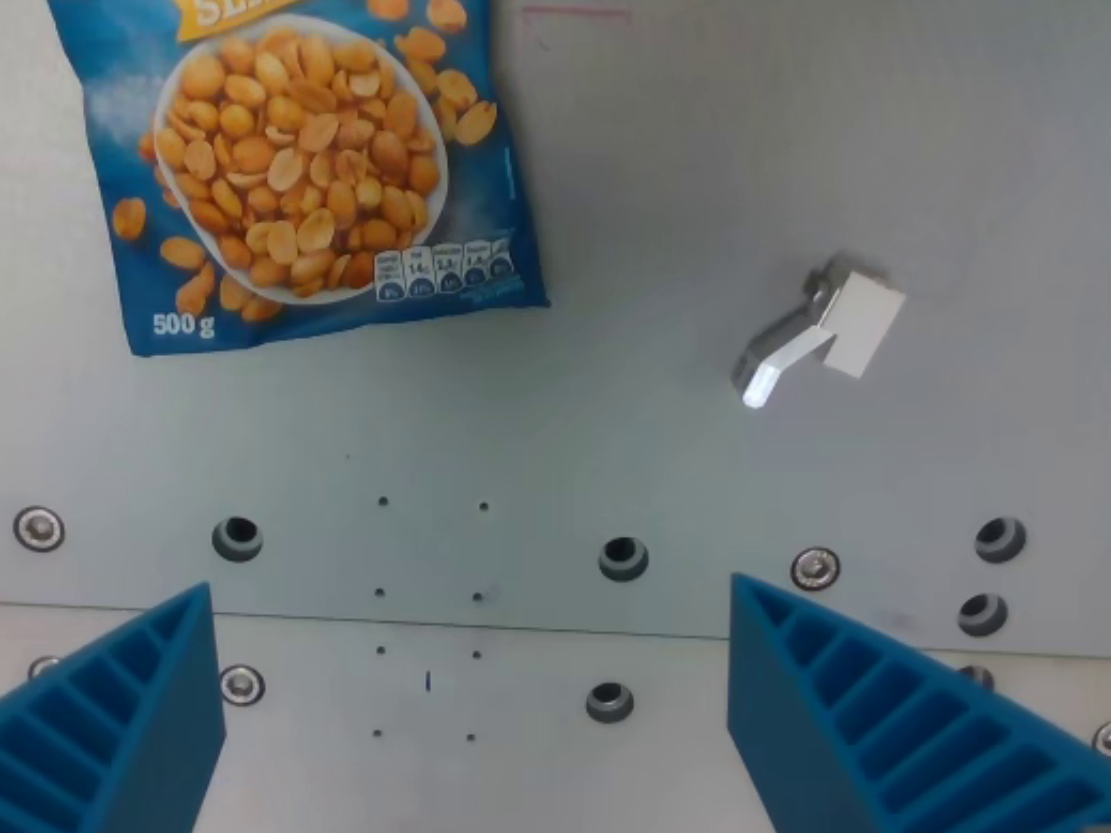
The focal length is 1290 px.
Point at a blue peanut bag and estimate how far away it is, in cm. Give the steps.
Location: (309, 172)
Edge pixels: (99, 176), (505, 119)
Size in the image = sqrt((505 - 99)**2 + (176 - 119)**2) = 410 px
Real size ~ 12.7 cm
Depth = focal length * real size / size in the image = 1290 * 12.7 / 410 = 40.0 cm
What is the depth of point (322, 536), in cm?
47.4
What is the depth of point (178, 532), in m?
0.472
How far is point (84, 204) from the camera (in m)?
0.421
